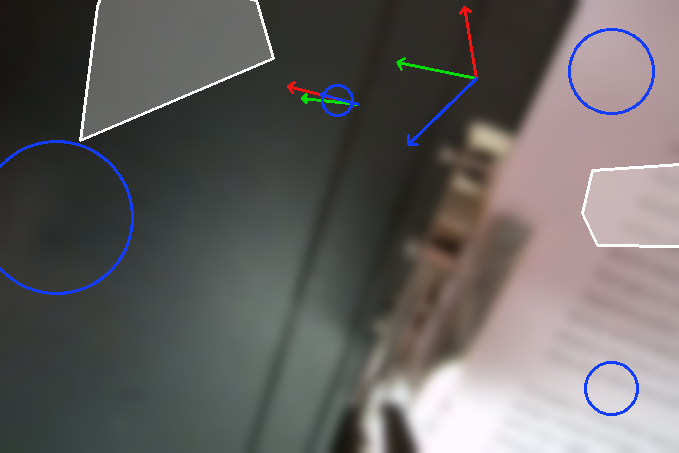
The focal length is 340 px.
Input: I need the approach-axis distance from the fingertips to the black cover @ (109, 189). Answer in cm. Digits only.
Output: 3.5
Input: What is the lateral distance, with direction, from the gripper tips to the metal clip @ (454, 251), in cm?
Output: right 2.5
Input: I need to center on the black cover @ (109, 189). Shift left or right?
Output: left
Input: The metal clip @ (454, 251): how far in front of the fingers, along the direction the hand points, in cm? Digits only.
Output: 2.0
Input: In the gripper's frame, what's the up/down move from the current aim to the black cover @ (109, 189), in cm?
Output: up 5.1
